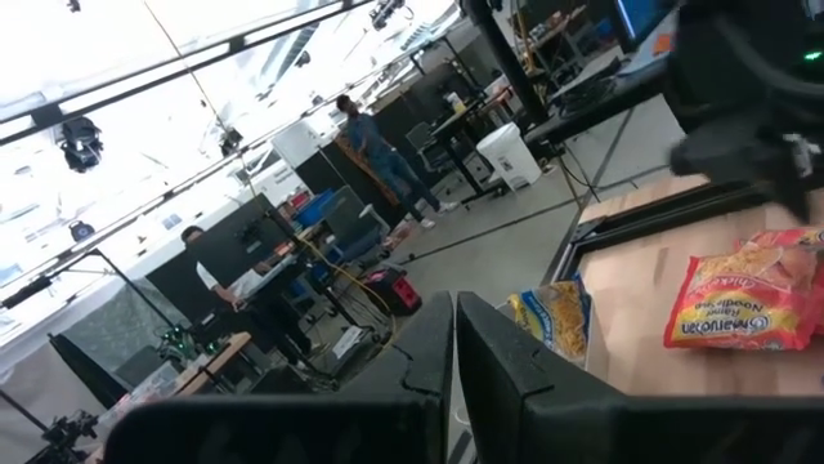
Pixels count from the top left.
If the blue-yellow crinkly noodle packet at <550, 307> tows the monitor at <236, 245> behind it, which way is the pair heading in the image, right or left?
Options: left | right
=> right
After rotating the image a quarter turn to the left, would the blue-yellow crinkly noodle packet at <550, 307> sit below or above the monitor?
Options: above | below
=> above
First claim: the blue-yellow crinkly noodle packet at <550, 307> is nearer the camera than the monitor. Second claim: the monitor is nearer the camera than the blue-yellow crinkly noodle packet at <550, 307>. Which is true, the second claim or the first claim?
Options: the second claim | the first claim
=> the first claim
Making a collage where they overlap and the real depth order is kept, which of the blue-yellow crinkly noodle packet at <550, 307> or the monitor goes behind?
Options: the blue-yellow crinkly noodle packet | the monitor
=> the monitor
